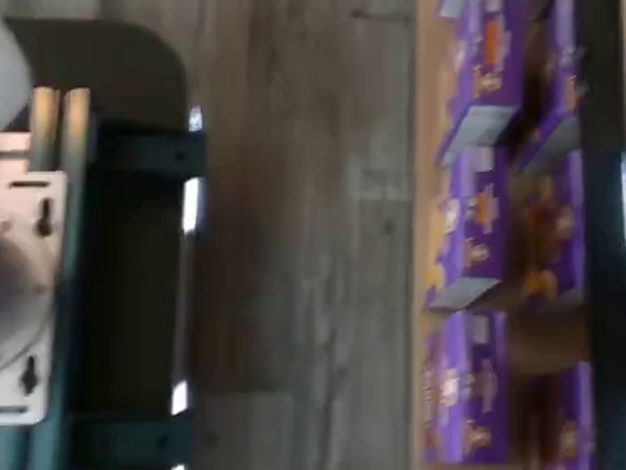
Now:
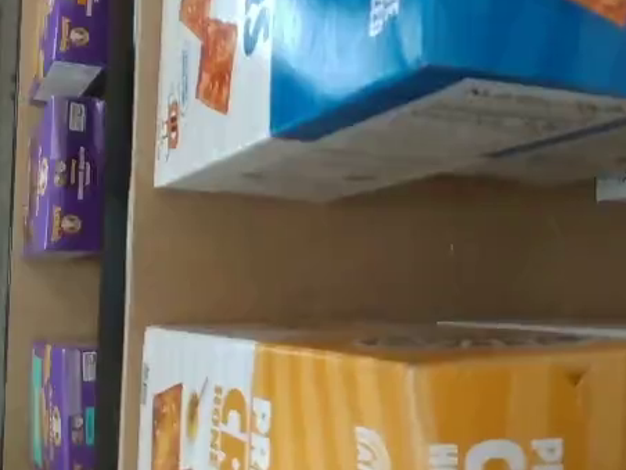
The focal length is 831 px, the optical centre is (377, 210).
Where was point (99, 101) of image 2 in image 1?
[500, 313]
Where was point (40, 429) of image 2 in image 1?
out of view
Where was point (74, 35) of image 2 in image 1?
[475, 253]
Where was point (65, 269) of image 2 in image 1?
out of view
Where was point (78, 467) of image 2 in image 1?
out of view
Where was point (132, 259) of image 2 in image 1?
out of view
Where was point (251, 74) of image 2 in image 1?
out of view
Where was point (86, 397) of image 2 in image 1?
out of view
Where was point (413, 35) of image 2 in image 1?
out of view
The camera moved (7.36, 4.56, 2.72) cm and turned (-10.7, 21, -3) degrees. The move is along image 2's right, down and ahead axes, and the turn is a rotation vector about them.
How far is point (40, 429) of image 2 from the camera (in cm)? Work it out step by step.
Same point in image 1: out of view, so can't triangulate
Estimated depth ≈ 82.2 cm
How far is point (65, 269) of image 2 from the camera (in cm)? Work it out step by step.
Same point in image 1: out of view, so can't triangulate
Estimated depth ≈ 92.7 cm
